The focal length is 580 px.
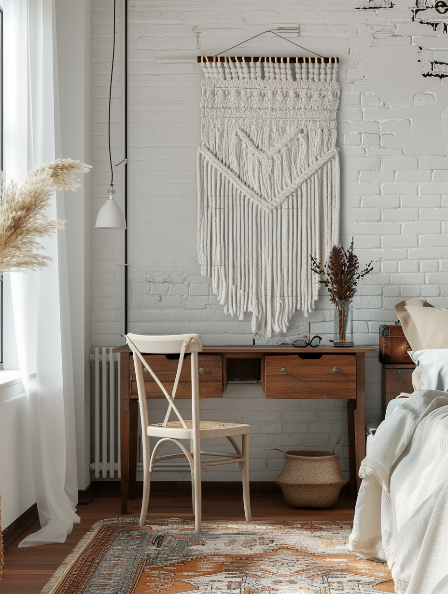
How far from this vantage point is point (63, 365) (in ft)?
8.77

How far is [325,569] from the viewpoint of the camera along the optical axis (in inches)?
86.0

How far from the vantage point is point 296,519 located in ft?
9.16

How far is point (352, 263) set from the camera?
3.10 m

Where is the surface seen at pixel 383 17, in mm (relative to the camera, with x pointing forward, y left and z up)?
(3316, -919, 1611)

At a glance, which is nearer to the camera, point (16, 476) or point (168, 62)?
point (16, 476)

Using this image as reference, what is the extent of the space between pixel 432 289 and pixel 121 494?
2.04 meters

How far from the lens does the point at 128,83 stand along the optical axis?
335 centimetres

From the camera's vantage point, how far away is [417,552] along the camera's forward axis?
1.62 meters

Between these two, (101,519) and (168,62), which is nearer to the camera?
(101,519)

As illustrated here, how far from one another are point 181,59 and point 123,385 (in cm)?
190

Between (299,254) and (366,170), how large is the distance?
625 mm

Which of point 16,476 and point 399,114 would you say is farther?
point 399,114

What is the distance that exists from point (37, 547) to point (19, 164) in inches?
65.1

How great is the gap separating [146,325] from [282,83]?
5.22 ft

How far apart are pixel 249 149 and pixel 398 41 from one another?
1065 millimetres

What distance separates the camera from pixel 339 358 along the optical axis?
9.39ft

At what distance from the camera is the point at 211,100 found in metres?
3.31

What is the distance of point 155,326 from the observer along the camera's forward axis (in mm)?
3355

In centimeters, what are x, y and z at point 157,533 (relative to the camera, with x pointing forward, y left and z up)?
(256, 30, -105)

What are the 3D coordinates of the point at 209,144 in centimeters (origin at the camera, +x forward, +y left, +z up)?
(332, 8, 88)
